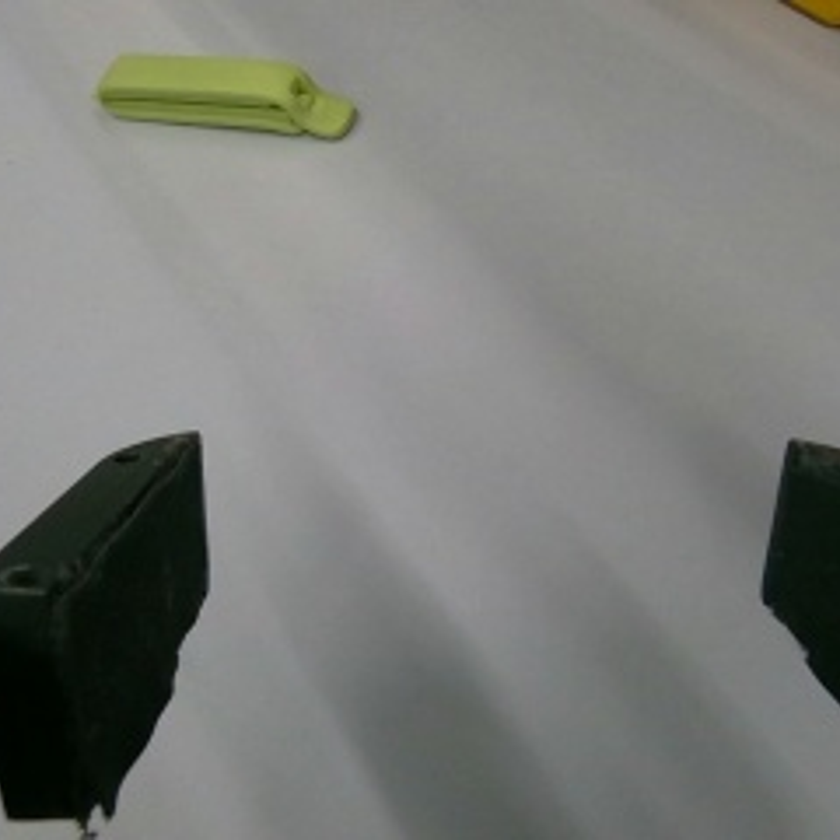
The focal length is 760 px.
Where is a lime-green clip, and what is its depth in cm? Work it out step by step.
Position in the image: (257, 96)
Edge pixels: (103, 79), (351, 105)
Size in the image = √((351 − 103)² + (105 − 79)²) = 249 px
Actual size ≈ 6.3 cm
Distance from the camera = focal length × actual size / size in the image = 760 × 6.3 / 249 = 19.2 cm
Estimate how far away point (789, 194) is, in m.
0.167
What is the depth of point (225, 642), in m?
0.129
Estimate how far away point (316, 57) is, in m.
0.205
